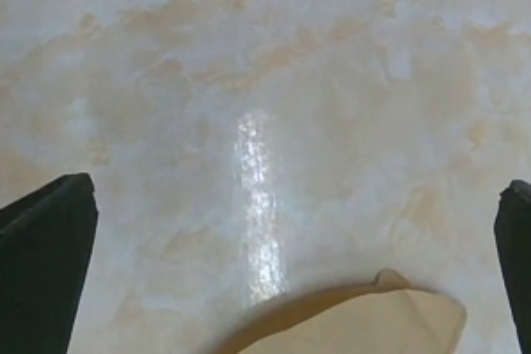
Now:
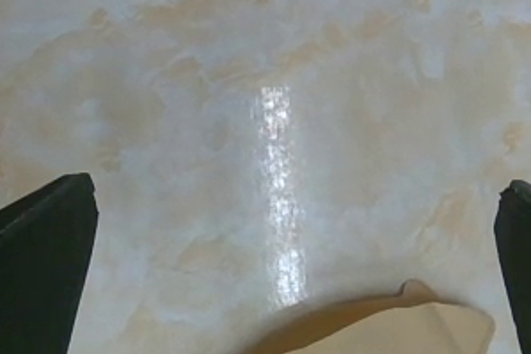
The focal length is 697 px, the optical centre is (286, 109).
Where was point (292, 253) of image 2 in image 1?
[272, 243]
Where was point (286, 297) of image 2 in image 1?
[268, 286]
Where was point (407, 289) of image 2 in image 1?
[382, 277]
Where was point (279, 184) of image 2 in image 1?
[259, 178]
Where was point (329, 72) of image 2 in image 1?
[303, 73]
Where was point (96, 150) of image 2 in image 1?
[86, 146]
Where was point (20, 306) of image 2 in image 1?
on the gripper
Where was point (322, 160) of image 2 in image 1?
[298, 156]
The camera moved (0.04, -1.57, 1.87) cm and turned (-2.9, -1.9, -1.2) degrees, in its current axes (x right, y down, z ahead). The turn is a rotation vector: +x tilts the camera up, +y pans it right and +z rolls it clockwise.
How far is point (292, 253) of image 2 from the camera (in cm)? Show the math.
Match in image 1: (272, 243)
Lens distortion: small
With the camera's turn undone = (272, 243) rotated by (2.9, 1.9, 1.2) degrees = (293, 207)
Parallax in y = 207 - 253 = -46 px
Pixels from centre = 207 - 109 = 98 px
Depth = (focal length × move down - pixels from centre × move ahead) / parallax = (697 × (-1.57) - 98 × 1.87) / (-46) = (-1094.29 - 183.26) / (-46) = -1277.55 / (-46) = 27.8 cm
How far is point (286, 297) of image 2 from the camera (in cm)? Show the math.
Match in image 1: (268, 286)
Lens distortion: small
With the camera's turn undone = (268, 286) rotated by (2.9, 1.9, 1.2) degrees = (288, 249)
Parallax in y = 249 - 297 = -48 px
Pixels from centre = 249 - 109 = 140 px
Depth = (focal length × move down - pixels from centre × move ahead) / parallax = (697 × (-1.57) - 140 × 1.87) / (-48) = (-1094.29 - 261.8) / (-48) = -1356.09 / (-48) = 28.3 cm
